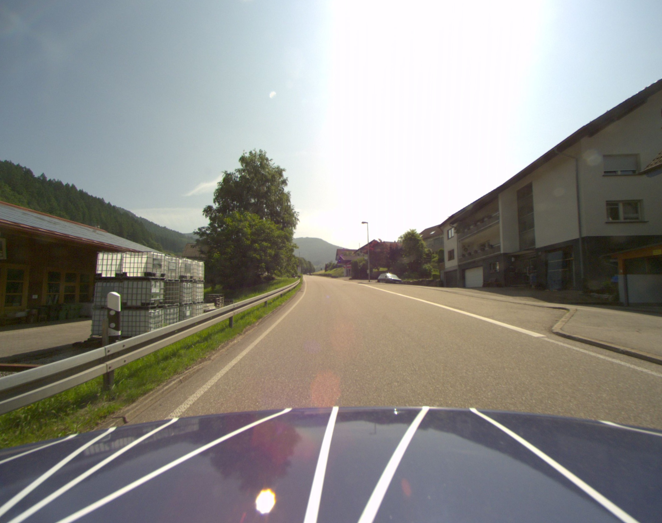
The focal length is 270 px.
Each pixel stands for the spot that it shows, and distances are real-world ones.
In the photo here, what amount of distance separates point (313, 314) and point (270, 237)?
2101 centimetres

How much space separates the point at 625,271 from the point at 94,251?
29.4 m

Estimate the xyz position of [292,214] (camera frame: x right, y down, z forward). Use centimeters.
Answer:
(-564, -684, 3943)

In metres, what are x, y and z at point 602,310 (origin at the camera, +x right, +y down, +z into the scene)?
(11.54, 2.07, 11.03)

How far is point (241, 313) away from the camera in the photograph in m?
7.79

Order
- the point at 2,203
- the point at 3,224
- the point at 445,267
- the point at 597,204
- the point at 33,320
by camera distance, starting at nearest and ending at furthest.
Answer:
the point at 3,224 < the point at 597,204 < the point at 33,320 < the point at 2,203 < the point at 445,267

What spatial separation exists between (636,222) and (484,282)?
34.6 ft

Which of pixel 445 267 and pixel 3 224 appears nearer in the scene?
pixel 3 224

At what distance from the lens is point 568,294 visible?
48.6ft

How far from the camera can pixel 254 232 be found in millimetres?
30256

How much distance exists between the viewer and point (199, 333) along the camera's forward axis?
17.4ft

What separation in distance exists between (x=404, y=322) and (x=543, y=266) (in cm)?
1616

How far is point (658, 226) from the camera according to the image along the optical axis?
1478 centimetres

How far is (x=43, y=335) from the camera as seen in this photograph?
1327cm

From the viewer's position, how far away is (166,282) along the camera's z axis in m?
11.9

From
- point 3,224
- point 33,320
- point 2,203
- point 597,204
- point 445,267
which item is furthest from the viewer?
point 445,267

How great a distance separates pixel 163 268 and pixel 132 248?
14.5 meters

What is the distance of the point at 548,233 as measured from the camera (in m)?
18.1

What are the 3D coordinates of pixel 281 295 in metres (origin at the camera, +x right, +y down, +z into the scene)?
(-2.74, 1.92, 14.82)

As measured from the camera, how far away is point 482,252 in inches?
995

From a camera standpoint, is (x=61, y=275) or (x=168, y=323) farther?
(x=61, y=275)

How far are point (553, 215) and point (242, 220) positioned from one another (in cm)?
2784

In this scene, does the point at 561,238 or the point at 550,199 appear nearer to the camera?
the point at 561,238
